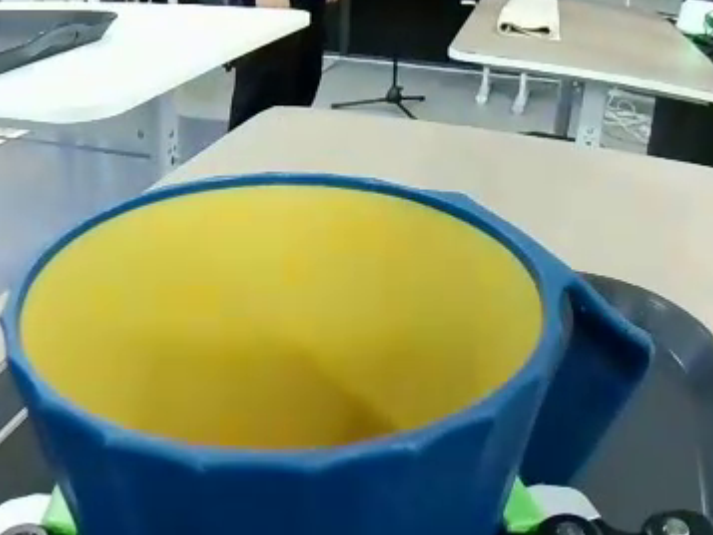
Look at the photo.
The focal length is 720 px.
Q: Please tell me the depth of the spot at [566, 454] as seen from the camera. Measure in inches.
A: 5.5 inches
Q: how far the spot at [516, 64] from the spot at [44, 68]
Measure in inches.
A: 34.8 inches
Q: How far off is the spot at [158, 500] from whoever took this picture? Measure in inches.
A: 2.8 inches
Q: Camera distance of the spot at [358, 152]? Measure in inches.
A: 19.6 inches
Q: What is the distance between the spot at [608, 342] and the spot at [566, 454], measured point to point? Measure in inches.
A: 1.0 inches
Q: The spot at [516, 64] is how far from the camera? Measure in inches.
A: 51.3 inches
